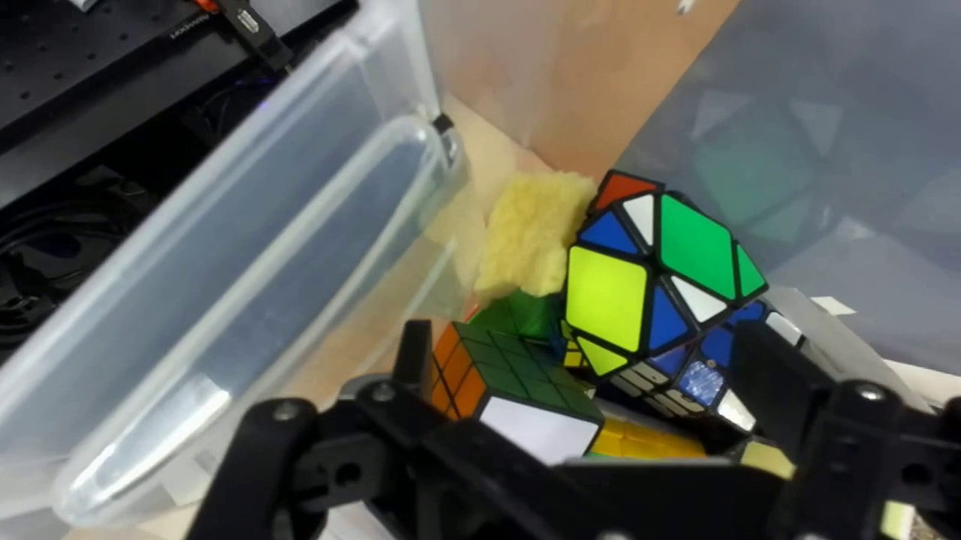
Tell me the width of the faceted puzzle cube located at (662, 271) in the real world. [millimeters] 68
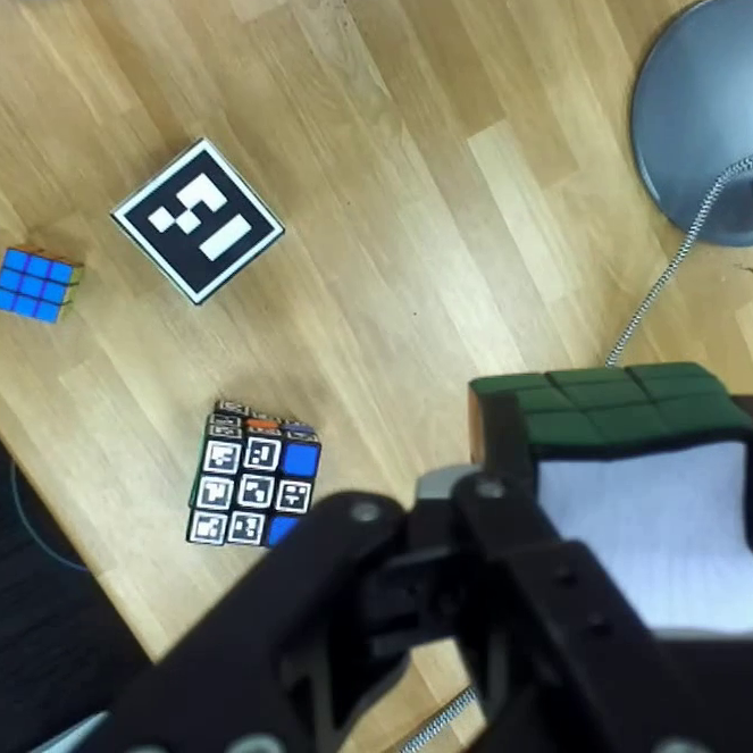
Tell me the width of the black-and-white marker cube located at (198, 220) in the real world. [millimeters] 54
